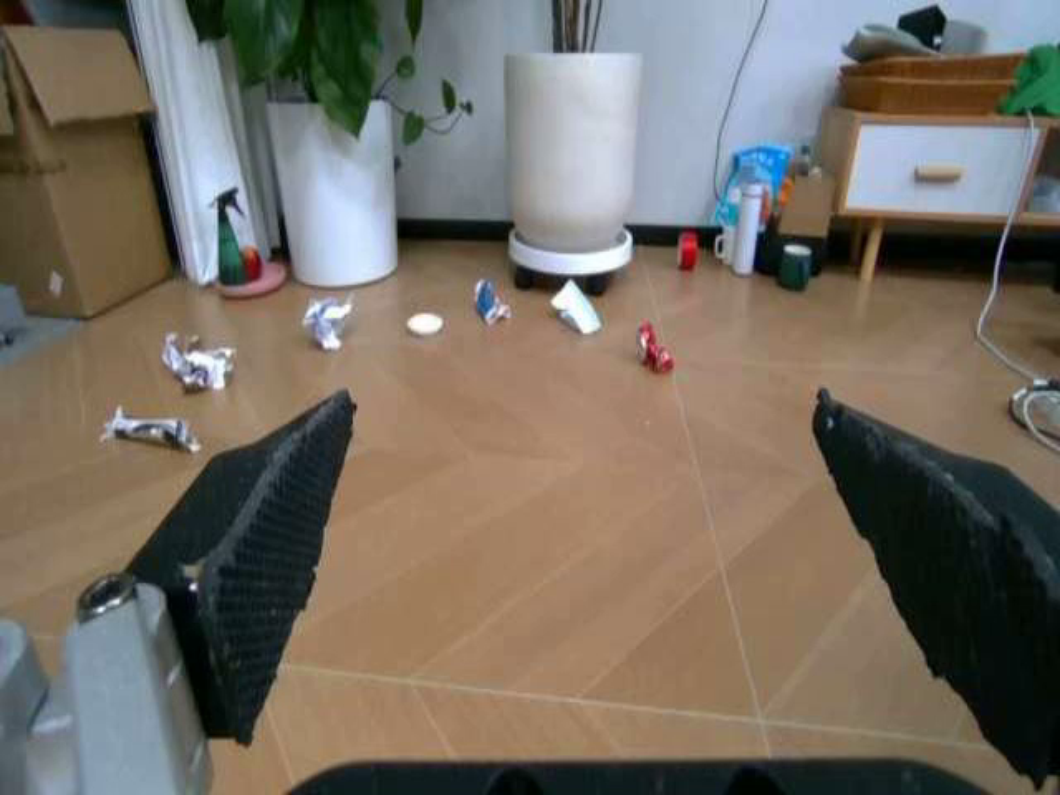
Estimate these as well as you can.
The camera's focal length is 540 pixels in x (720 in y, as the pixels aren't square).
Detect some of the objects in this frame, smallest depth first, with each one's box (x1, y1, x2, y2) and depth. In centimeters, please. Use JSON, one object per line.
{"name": "silver candy wrapper", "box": [101, 406, 200, 452], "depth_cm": 98.2}
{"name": "silver candy wrapper", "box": [162, 333, 235, 393], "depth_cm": 117.7}
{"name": "red candy wrapper", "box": [636, 321, 674, 373], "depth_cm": 123.8}
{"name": "silver candy wrapper", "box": [303, 295, 353, 351], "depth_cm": 133.6}
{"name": "white round lid", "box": [406, 313, 444, 336], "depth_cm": 142.2}
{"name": "cardboard box", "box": [0, 26, 172, 318], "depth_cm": 144.0}
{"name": "white plant pot", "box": [505, 53, 641, 252], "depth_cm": 144.0}
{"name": "blue candy wrapper", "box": [474, 280, 512, 326], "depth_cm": 147.7}
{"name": "wooden cabinet", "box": [818, 108, 1060, 282], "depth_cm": 159.0}
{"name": "white plant pot", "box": [268, 101, 398, 287], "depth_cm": 159.0}
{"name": "green spray bottle", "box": [210, 187, 247, 285], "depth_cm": 161.0}
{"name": "dark green cup", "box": [777, 243, 813, 292], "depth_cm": 163.9}
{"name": "cardboard box", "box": [778, 174, 835, 238], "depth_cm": 168.1}
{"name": "white bottle", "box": [732, 184, 764, 277], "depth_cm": 171.0}
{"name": "red tape roll", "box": [677, 230, 699, 270], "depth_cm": 177.9}

